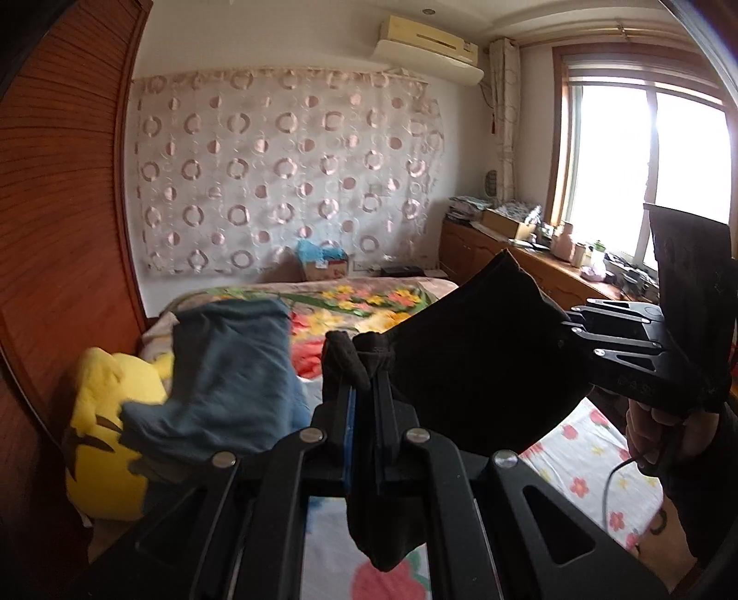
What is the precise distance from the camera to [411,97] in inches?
66.12

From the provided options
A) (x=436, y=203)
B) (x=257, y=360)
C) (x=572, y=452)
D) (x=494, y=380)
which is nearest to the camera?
(x=494, y=380)

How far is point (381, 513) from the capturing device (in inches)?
3.91

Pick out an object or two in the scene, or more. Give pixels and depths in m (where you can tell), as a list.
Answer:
- black pants [479, 369]: 0.178 m
- yellow plush toy [106, 429]
- wooden cabinet [560, 285]: 1.310 m

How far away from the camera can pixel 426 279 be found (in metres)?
1.60

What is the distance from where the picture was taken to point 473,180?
218.6 cm

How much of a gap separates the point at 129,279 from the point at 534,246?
7.273ft

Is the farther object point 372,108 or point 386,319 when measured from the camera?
point 372,108

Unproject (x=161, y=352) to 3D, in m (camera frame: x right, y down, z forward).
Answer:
(-0.679, 0.152, 0.751)

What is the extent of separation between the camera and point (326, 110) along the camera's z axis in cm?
158.1

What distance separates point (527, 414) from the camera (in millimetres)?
161

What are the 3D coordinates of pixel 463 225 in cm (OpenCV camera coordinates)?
(76.3, -64.2, 207.9)

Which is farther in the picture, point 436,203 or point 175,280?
point 436,203

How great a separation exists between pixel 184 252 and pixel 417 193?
1.79 metres

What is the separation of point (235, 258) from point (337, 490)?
2.05m

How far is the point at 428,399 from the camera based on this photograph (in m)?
0.17

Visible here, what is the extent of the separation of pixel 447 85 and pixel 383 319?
6.579 ft

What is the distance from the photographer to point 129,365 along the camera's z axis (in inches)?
17.20
